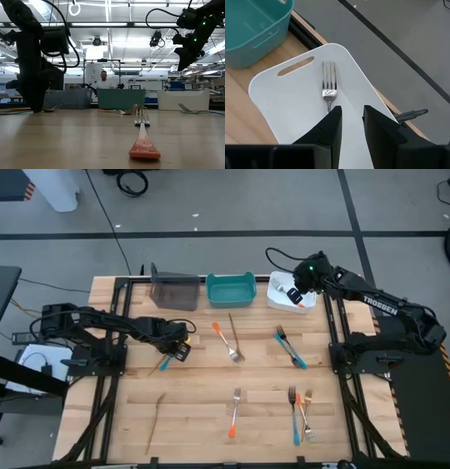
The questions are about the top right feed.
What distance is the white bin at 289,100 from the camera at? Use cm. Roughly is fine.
Its depth is about 25 cm.
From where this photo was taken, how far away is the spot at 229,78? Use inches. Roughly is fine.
I'd estimate 10 in.
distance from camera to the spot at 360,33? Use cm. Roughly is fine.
Close to 142 cm.
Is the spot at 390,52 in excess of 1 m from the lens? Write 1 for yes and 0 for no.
1
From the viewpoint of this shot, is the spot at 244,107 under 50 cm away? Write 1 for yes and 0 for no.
1
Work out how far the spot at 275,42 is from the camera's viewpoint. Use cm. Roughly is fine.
26 cm.
